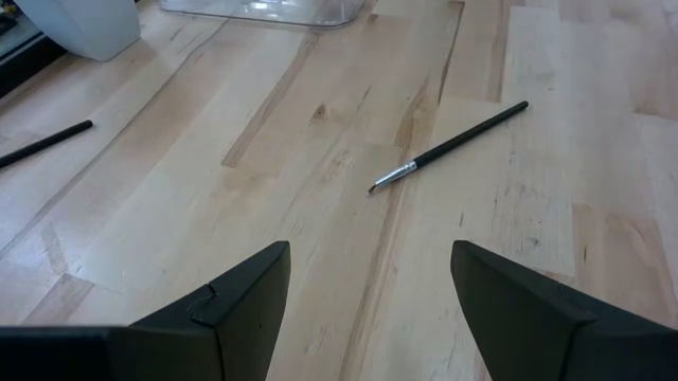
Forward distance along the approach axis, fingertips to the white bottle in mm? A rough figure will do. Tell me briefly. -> 225 mm.
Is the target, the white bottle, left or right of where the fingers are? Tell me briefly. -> The white bottle? left.
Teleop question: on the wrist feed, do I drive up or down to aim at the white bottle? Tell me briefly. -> Up, in its own frame.
